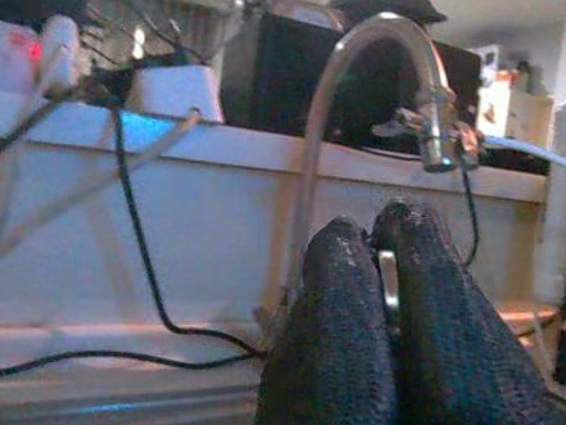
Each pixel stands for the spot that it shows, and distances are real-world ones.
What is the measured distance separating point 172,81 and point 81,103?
0.255 ft

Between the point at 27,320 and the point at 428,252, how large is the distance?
0.473 metres

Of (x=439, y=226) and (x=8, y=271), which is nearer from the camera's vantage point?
(x=439, y=226)

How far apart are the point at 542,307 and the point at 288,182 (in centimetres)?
35.6

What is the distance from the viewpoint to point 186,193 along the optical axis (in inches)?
19.42

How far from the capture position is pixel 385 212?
90 millimetres

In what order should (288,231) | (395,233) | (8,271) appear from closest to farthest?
(395,233) → (8,271) → (288,231)

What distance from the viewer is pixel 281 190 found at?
0.534 metres

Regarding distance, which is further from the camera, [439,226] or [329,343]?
[439,226]

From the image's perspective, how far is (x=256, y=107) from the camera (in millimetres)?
602

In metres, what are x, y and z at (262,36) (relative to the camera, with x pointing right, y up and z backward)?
(-0.023, 0.201, -0.596)

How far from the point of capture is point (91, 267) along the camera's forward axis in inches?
18.77

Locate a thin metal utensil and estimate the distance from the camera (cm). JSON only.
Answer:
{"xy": [389, 281], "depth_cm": 7.6}

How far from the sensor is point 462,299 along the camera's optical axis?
0.067 meters

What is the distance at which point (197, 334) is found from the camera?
476 millimetres

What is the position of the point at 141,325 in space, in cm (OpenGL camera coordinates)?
(-13.2, -10.7, -50.5)

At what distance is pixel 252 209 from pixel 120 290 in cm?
14.3

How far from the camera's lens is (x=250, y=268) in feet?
1.743
